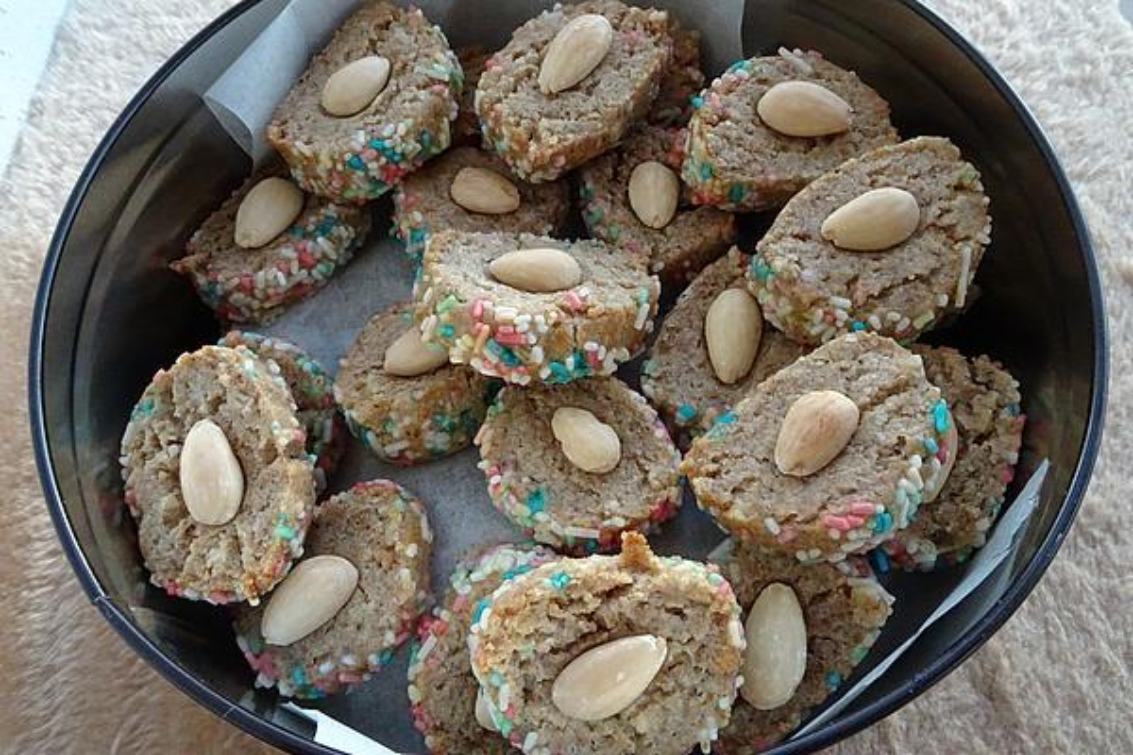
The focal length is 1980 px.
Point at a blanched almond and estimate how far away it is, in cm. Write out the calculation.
Location: (775, 648)
Edge pixels: (767, 708), (780, 584)
Apparent size = sqrt((780 - 767)**2 + (708 - 584)**2) = 125 px
Physical size ~ 2.2 cm
Depth = focal length * physical size / apparent size = 1980 * 2.2 / 125 = 34.8 cm
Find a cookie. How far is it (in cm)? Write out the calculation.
Location: (835, 429)
Edge pixels: (705, 508), (939, 395)
Apparent size = sqrt((939 - 705)**2 + (508 - 395)**2) = 260 px
Physical size ~ 4.5 cm
Depth = focal length * physical size / apparent size = 1980 * 4.5 / 260 = 34.3 cm
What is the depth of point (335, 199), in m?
0.396
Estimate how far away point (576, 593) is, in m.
0.328
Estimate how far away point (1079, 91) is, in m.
0.445
